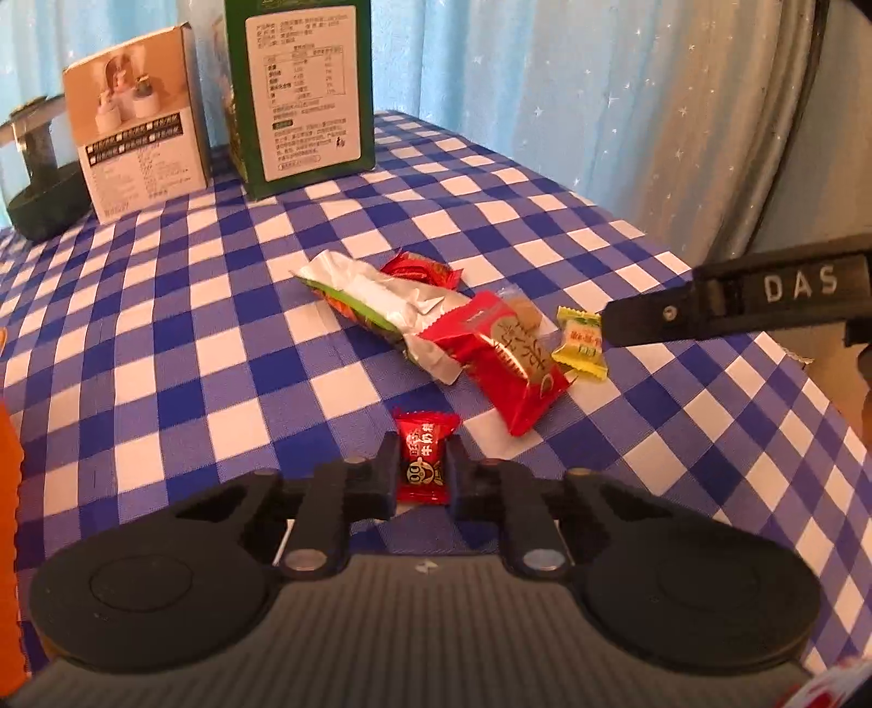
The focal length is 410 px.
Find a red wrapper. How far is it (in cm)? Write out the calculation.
Location: (483, 335)
Endpoints: (454, 309), (546, 408)
Size in the image = √((546 − 454)² + (408 − 309)²) = 135 px
Actual size ≈ 6.2 cm
Distance = focal length × actual size / size in the image = 410 × 6.2 / 135 = 18.8 cm
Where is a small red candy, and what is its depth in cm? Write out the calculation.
Location: (410, 266)
Endpoints: (389, 261), (460, 277)
Size in the image = √((460 − 389)² + (277 − 261)²) = 73 px
Actual size ≈ 4.4 cm
Distance = focal length × actual size / size in the image = 410 × 4.4 / 73 = 24.7 cm
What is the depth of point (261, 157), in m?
0.30
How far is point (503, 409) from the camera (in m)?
0.17
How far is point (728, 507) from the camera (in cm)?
14.6
